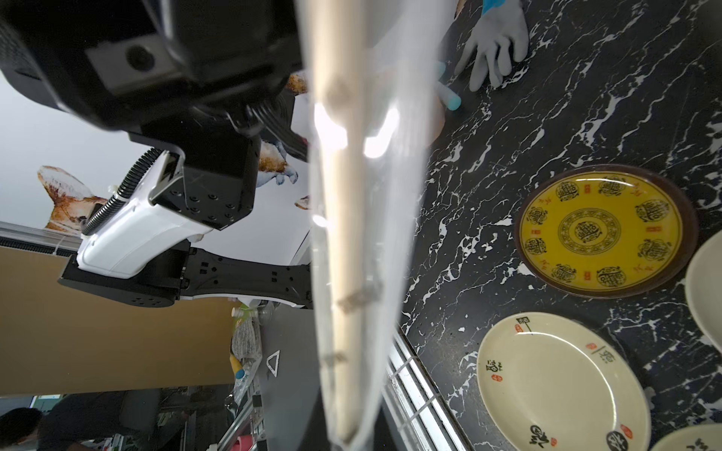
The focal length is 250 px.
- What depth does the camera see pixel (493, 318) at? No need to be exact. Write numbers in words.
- Thirty-six centimetres.
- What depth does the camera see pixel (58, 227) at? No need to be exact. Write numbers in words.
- Fifty-two centimetres.
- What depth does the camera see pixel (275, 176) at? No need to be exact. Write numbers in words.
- Sixty-seven centimetres.
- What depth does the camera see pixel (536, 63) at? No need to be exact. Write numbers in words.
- Forty-one centimetres.
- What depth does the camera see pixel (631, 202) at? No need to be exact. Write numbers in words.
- Twenty-eight centimetres.
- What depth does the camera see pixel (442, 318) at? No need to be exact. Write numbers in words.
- Forty-two centimetres.
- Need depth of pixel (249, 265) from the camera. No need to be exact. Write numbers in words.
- Forty-two centimetres.
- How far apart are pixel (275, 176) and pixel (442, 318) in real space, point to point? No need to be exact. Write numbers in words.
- Fifty-one centimetres.
